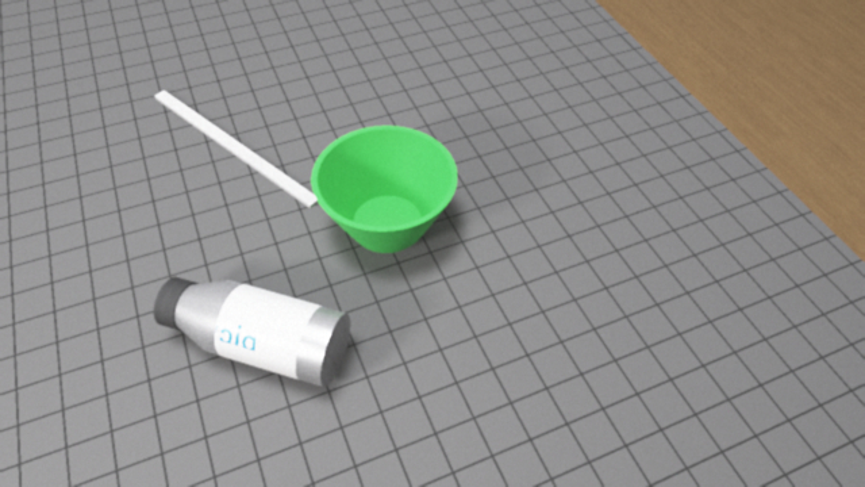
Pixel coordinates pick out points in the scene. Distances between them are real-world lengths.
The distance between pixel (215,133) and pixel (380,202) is 14.9 cm.
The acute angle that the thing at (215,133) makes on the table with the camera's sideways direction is 40 degrees.
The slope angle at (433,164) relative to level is 68 degrees.
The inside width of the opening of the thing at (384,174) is 8.6 cm.
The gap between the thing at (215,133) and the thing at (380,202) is 2.5 cm.
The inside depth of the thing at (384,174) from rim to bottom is 4.6 cm.
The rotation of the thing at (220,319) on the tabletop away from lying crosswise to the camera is 17 degrees.
